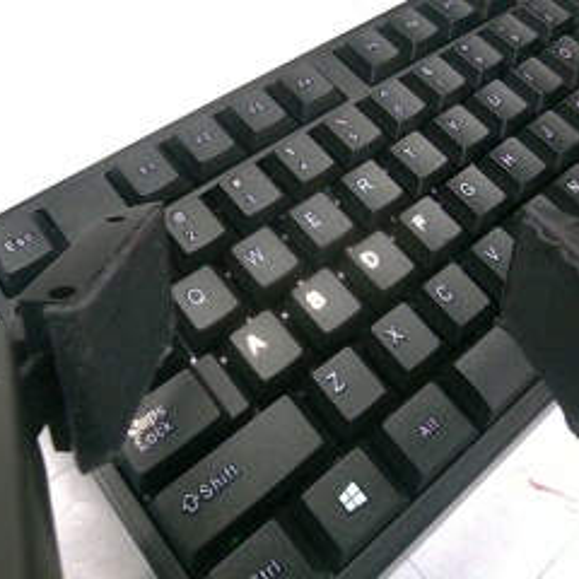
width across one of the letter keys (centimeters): 1.6
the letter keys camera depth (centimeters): 13.1
